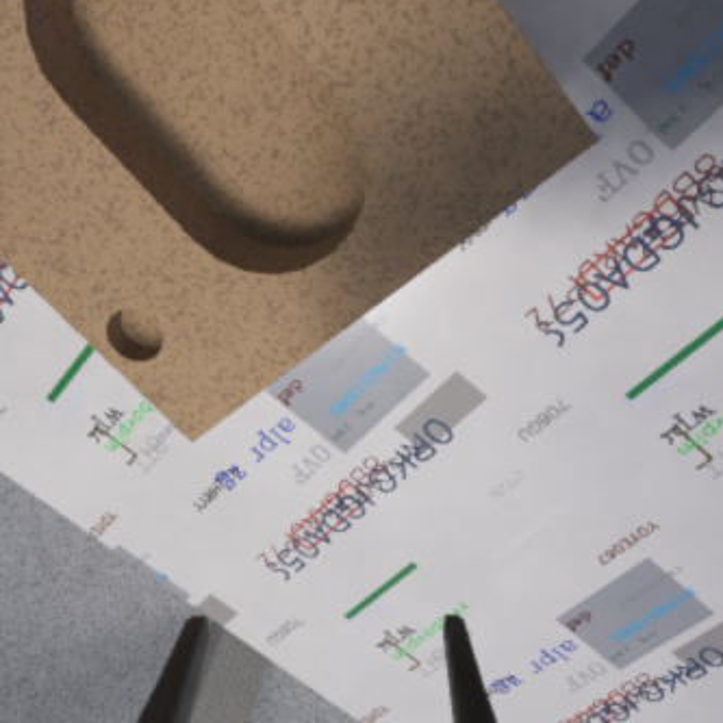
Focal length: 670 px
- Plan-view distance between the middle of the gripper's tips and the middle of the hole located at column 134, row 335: 7.2 cm
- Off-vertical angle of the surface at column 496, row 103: 90 degrees
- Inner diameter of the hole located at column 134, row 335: 1.7 cm
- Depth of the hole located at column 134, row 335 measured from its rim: 0.9 cm
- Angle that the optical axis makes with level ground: 62 degrees
